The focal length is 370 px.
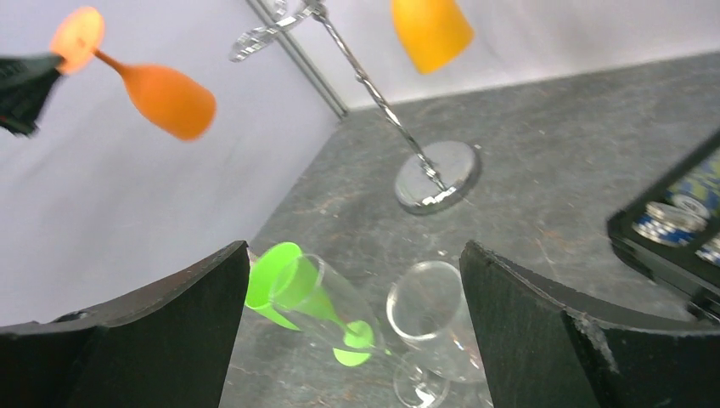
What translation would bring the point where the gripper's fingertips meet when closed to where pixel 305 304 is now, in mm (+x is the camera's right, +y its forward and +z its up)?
(-37, 119, -56)

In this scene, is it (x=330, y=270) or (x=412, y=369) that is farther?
(x=412, y=369)

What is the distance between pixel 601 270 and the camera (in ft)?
1.196

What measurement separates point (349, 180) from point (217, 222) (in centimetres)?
35.0

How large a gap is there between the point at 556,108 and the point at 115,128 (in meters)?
0.802

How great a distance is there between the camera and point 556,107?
1.797ft

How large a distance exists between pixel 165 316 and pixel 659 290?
39.9 centimetres

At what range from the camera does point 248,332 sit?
0.635 meters

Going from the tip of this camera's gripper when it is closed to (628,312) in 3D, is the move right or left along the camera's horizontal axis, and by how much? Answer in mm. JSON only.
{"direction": "right", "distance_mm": 59}

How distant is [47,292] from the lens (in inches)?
26.98

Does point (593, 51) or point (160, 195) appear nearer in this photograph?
point (593, 51)

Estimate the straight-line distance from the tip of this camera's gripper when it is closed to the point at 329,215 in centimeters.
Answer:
57.7

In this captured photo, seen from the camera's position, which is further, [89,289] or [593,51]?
[89,289]

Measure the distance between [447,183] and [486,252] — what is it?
0.445 metres

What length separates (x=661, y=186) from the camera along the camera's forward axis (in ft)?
1.078

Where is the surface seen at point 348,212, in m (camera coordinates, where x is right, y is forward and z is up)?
(-0.018, 0.693, -0.013)

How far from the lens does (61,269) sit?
0.695 m

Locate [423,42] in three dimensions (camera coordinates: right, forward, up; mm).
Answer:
(76, 429, 191)

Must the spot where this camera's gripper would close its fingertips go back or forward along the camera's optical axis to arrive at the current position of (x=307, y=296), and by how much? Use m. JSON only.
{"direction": "forward", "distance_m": 0.118}

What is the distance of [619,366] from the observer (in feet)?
0.193

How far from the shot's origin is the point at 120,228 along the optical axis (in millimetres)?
751

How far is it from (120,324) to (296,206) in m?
0.769

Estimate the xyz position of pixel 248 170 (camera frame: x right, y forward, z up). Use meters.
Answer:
(-0.274, 0.914, 0.087)

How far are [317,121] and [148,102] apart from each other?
0.611 m

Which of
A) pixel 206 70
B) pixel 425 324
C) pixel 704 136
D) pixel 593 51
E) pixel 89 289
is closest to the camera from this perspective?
pixel 425 324

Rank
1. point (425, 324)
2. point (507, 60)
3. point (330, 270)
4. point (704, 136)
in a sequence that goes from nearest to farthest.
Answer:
point (425, 324), point (330, 270), point (704, 136), point (507, 60)

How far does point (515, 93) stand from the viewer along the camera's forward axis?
2.061 feet
